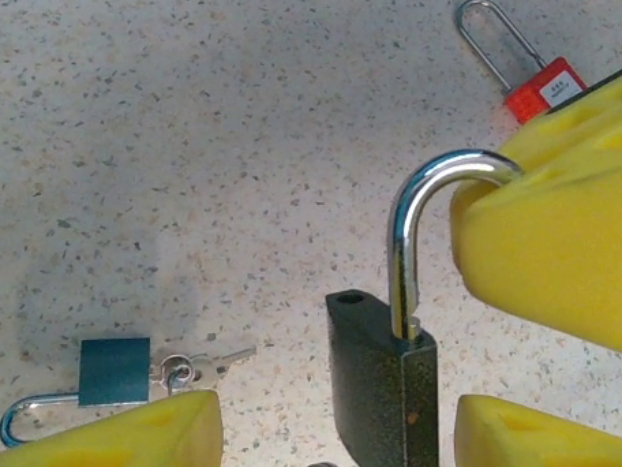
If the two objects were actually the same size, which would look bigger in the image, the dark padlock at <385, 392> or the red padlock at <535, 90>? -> the dark padlock
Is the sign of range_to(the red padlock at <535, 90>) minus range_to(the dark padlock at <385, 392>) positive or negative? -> positive
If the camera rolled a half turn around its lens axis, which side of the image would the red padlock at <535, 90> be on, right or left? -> left
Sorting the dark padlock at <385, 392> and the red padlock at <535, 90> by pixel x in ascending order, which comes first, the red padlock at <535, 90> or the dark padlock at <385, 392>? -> the dark padlock
